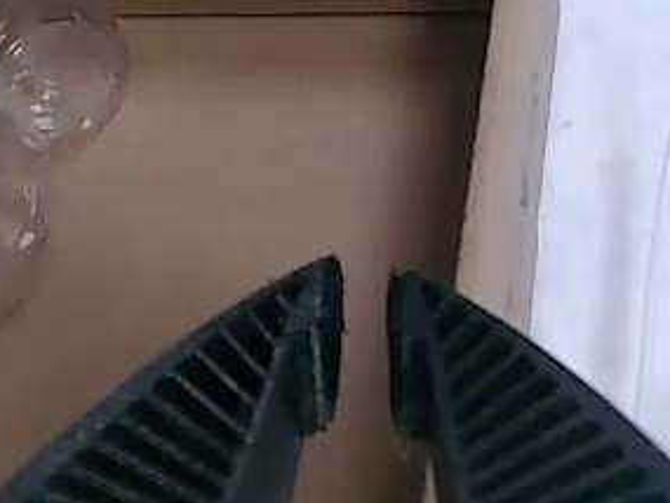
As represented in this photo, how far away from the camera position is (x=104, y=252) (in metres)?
0.302

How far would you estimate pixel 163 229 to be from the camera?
0.300 meters

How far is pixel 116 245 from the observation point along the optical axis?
0.302 meters

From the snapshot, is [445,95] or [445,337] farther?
[445,95]

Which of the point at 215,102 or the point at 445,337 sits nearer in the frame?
the point at 445,337

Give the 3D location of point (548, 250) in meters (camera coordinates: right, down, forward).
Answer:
(0.056, 0.000, 0.276)

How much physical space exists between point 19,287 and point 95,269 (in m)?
0.021

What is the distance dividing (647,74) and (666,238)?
2.04 inches

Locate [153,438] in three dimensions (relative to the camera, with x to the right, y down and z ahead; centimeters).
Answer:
(-1.8, 1.8, 10.8)

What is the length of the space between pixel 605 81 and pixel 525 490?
214mm

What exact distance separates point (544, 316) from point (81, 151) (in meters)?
0.143

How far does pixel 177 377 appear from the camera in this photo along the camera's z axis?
118mm

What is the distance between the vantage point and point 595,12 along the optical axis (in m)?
0.304

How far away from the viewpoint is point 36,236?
304mm

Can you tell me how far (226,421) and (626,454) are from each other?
0.133 feet

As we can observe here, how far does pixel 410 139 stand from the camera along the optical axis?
0.290 m

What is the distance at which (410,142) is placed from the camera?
0.289m

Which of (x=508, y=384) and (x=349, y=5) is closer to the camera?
(x=508, y=384)

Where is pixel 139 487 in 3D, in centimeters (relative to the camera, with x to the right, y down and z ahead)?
(-1.8, 2.2, 10.3)

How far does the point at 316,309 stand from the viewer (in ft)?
0.446

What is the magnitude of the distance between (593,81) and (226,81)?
10.7cm
